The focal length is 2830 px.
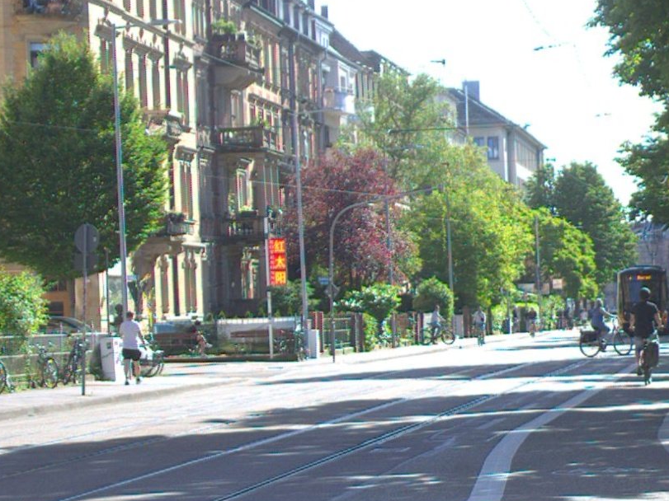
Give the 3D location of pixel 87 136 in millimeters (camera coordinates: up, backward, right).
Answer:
(3142, -79000, -6865)

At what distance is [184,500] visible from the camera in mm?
23001

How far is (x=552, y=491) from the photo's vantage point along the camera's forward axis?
22.1 metres

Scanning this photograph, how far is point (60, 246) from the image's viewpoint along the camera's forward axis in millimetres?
78521

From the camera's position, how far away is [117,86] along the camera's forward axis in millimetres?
79404

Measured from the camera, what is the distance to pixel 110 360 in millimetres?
65258

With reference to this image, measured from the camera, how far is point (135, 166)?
3081 inches

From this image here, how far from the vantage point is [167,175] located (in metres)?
78.6

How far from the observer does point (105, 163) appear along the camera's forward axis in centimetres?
7813

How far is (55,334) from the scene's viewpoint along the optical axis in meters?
61.2

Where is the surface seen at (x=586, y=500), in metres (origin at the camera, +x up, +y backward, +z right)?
(-1.83, -20.71, 1.86)

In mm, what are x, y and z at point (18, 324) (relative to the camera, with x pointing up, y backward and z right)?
(-1515, -58616, -6533)
